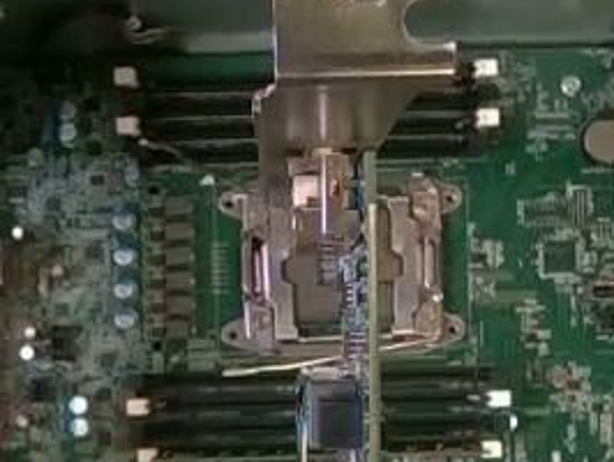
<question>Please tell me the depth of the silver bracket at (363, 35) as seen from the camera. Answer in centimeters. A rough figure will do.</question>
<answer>Roughly 15cm from the viewpoint.</answer>
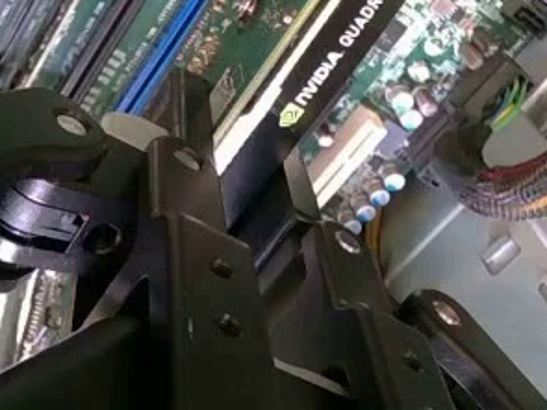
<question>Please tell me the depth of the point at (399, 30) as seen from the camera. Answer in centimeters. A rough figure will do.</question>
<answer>Roughly 27cm from the viewpoint.</answer>
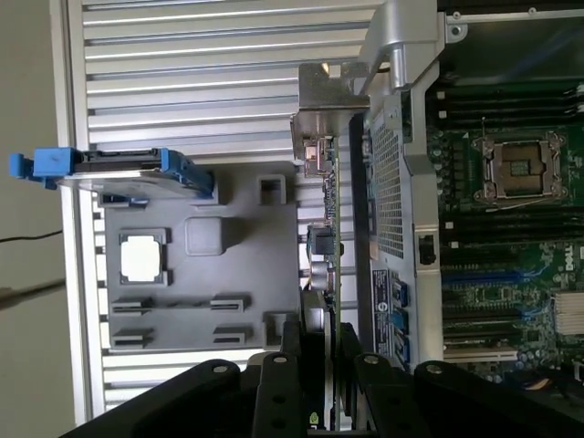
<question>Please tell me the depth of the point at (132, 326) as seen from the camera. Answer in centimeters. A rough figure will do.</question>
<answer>Roughly 40cm from the viewpoint.</answer>
